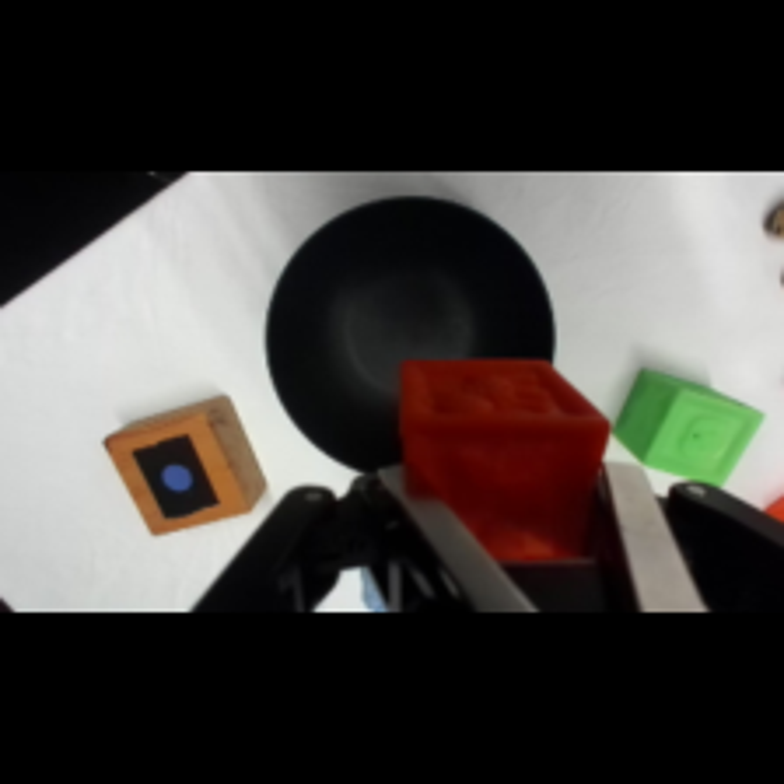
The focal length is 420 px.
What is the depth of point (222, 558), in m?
0.383
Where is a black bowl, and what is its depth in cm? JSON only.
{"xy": [376, 316], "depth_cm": 31.0}
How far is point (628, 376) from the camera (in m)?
0.313
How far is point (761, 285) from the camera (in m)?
0.290
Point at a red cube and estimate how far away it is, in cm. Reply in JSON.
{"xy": [502, 453], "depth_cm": 10.6}
